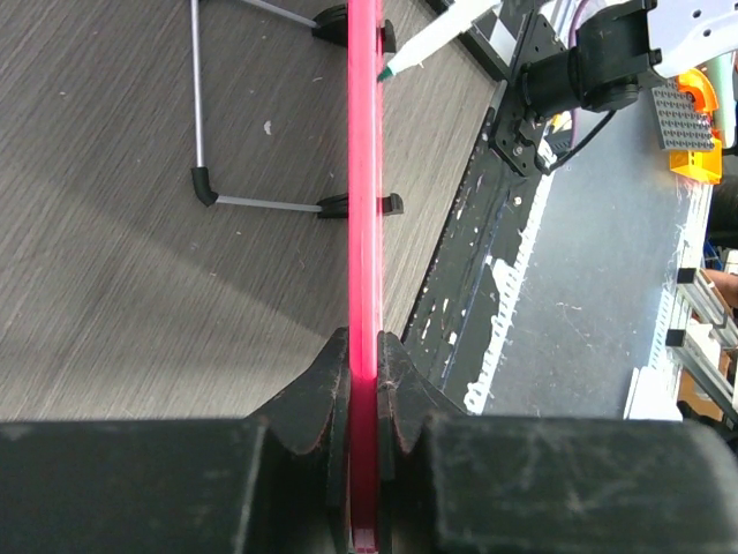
Tell me the sideways distance I'd have to cover to line up with the white marker @ (x=437, y=29). Measure in cm.
Answer: Right by 2.7 centimetres
How far does the TCP still need to travel forward to reach the level of the white marker @ (x=437, y=29) (cm)?
Answer: Around 10.4 centimetres
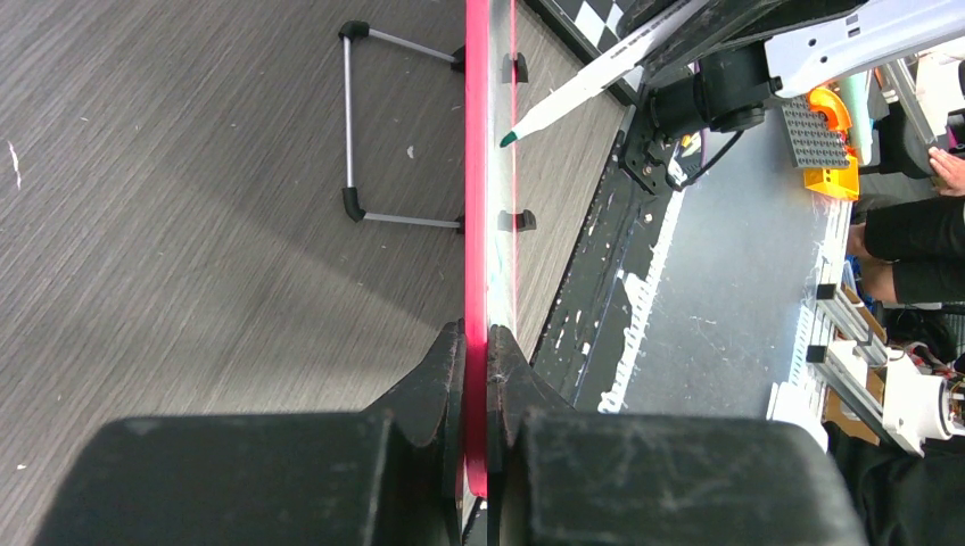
Tell me the sideways distance I'd have to cover to line up with the white marker. Measure in cm.
Answer: Right by 4.6 centimetres
How far does the TCP still need to travel forward to reach the level of the white marker (cm)?
Answer: Around 7.5 centimetres
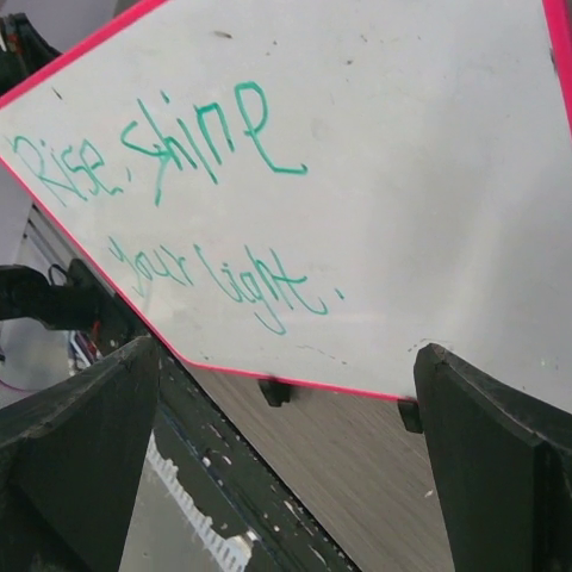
Tell me the sideways distance I'd have to cover to line up with the board @ (x=311, y=163). Measure in cm.
Answer: Right by 1.1 centimetres
How far does the TCP still need to travel forward to reach the level of the board @ (x=311, y=163) (cm)?
Answer: Around 12.7 centimetres
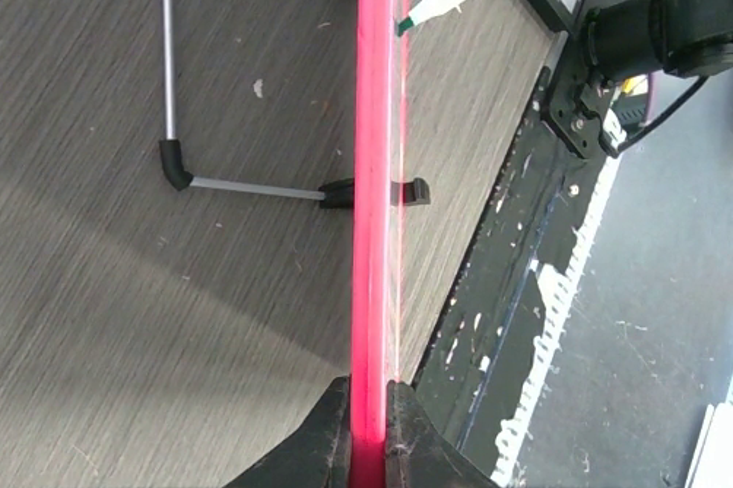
Tell me the sideways distance I'd have to cover to line up with the white marker @ (x=438, y=6). Measure in cm.
Answer: Right by 2.2 centimetres
How far does the TCP still need to travel forward to reach the level of the white marker @ (x=438, y=6) (cm)?
Answer: Around 12.0 centimetres
